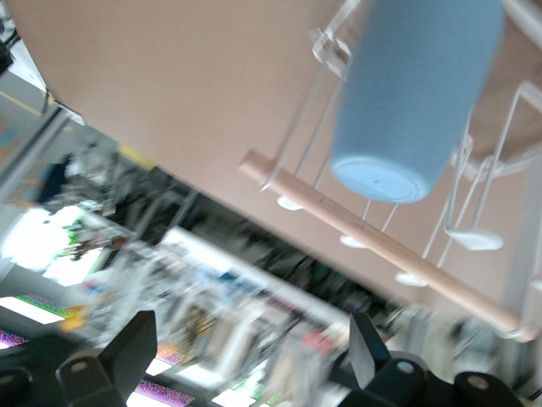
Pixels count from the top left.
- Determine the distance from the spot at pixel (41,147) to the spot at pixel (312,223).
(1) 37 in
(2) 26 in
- 2
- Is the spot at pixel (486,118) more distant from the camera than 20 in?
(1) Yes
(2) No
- 2
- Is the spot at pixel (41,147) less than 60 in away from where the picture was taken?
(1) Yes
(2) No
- 1
